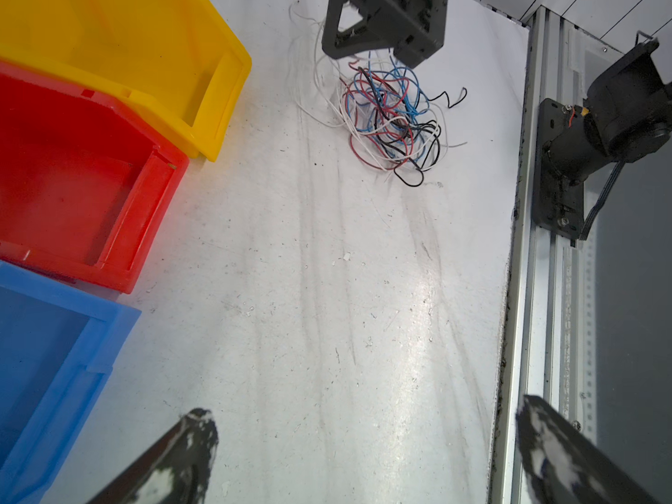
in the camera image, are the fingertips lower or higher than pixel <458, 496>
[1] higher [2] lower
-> 1
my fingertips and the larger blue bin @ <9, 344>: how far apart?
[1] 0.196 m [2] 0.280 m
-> 2
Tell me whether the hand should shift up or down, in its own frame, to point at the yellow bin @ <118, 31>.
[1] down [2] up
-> 2
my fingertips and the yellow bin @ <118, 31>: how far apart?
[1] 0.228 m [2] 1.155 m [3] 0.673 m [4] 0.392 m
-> 4
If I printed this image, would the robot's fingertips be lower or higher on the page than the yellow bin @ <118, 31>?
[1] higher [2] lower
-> 2
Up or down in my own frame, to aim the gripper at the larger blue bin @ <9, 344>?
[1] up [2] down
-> 2
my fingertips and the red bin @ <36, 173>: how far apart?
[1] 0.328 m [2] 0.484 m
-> 1
